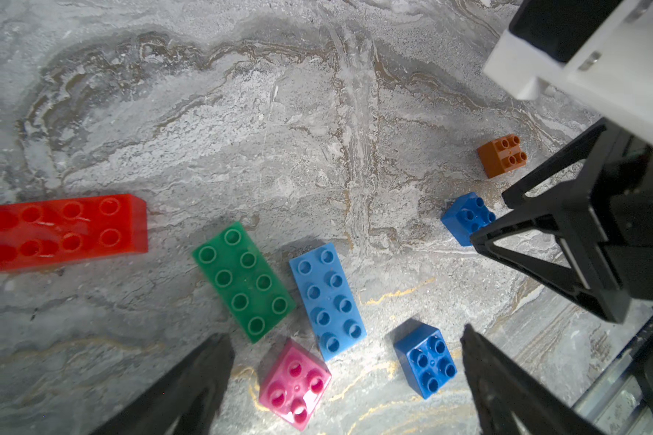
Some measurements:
the red brick horizontal offset from tool tip (millimeters; use signs: + is right) = -147
the red brick height off gripper centerline, wrist view (millimeters; use signs: + is down) = -18
